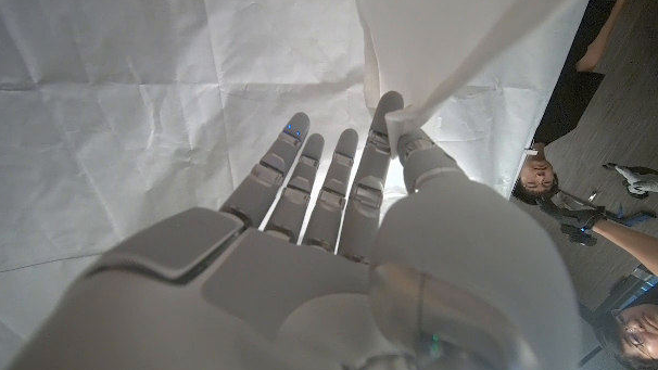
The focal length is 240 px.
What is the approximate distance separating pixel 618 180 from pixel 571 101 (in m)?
0.605

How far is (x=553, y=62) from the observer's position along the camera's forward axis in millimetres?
715

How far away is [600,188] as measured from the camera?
1418mm

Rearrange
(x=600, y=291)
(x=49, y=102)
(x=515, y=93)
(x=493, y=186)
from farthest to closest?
1. (x=600, y=291)
2. (x=493, y=186)
3. (x=515, y=93)
4. (x=49, y=102)

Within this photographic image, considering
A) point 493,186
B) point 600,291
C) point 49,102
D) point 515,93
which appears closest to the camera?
point 49,102

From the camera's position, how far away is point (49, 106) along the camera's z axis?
37.5cm

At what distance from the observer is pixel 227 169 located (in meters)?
0.484

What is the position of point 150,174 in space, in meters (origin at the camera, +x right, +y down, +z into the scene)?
(-0.338, -0.019, 0.462)

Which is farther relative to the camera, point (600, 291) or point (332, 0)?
point (600, 291)

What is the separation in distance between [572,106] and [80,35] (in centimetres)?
177.2

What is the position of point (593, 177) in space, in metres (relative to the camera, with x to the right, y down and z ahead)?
(1.597, -0.042, 1.437)

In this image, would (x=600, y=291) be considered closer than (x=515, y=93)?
No

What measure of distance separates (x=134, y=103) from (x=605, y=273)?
2332 mm

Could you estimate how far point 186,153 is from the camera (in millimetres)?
463

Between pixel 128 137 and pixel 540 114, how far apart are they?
110.2cm

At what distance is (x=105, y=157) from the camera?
42.8 cm

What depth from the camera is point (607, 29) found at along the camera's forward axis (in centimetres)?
109.4

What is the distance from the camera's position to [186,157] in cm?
46.6

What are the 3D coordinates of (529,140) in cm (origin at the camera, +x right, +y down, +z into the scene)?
(68.2, -14.0, 81.5)

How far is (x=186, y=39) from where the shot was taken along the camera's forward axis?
1.268ft

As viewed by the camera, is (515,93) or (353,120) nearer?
(353,120)

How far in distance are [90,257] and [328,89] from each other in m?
0.581

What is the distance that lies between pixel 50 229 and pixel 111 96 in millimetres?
279
